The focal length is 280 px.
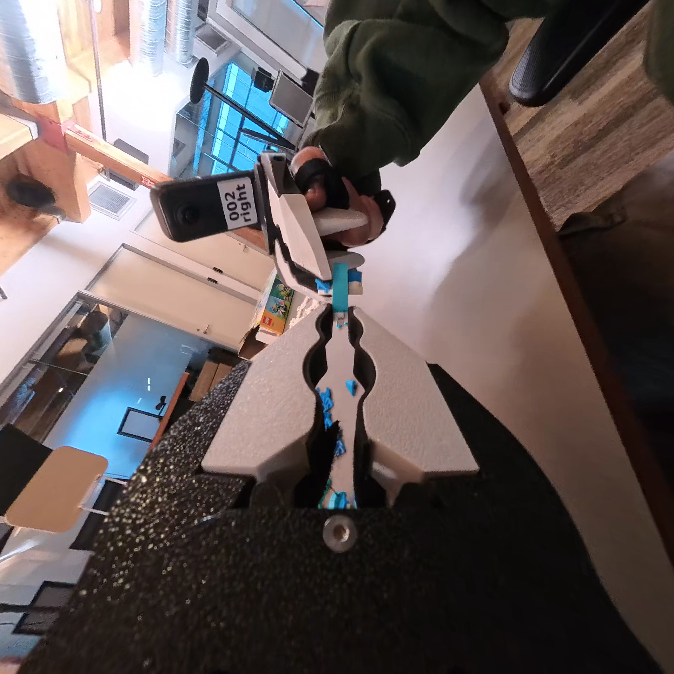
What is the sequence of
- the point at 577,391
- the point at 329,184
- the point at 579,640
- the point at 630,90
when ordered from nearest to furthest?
the point at 579,640, the point at 577,391, the point at 329,184, the point at 630,90

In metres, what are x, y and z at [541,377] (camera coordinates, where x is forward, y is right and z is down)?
(0.141, 0.101, 0.020)

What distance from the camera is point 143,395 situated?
3.536 m

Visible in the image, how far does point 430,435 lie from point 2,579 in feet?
14.109

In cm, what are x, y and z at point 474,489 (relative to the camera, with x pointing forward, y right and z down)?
(6.0, 2.9, 3.3)

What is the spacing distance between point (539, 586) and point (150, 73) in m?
5.821

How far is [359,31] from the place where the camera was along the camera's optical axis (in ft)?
0.625

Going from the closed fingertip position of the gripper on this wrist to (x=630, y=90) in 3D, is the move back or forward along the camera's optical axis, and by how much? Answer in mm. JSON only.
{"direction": "forward", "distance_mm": 745}

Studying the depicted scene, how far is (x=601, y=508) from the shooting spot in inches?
4.12

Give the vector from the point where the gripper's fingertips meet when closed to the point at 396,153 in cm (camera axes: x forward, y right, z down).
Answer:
(8.1, 4.9, -13.7)

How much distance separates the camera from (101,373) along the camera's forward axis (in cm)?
341.2

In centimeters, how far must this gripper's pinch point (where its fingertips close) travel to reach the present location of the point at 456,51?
19.8

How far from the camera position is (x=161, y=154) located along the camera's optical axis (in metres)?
4.383

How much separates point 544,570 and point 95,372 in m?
4.459

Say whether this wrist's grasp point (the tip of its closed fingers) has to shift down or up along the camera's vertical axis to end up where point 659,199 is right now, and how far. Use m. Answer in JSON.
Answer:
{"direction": "up", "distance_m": 0.081}

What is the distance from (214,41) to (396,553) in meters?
7.412

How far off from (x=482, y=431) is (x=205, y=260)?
5.320m

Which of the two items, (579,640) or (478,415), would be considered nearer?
(579,640)

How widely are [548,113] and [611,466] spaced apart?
1637 millimetres

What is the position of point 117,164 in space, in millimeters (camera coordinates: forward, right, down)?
(3139, -2434, -1916)

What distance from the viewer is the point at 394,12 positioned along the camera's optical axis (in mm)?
192

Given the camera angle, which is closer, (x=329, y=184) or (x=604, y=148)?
(x=329, y=184)

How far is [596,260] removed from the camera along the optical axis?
21.9 centimetres

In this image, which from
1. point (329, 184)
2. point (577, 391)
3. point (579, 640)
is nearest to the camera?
point (579, 640)

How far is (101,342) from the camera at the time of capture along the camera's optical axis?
3.532m

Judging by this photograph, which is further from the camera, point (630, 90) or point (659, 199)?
point (630, 90)

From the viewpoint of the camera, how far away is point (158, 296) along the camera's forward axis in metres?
4.091
